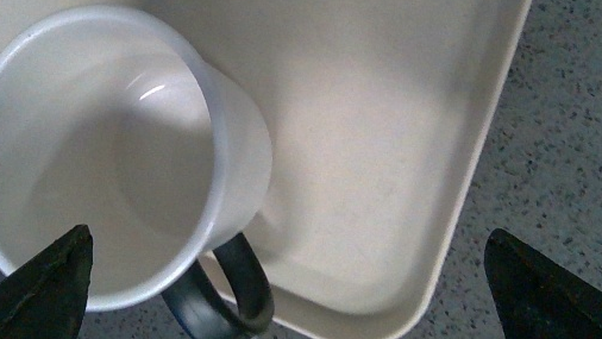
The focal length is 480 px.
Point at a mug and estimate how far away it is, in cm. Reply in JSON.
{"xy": [102, 126], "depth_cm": 21.9}
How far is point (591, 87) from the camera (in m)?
0.188
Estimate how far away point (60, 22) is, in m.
0.155
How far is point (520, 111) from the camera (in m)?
0.193
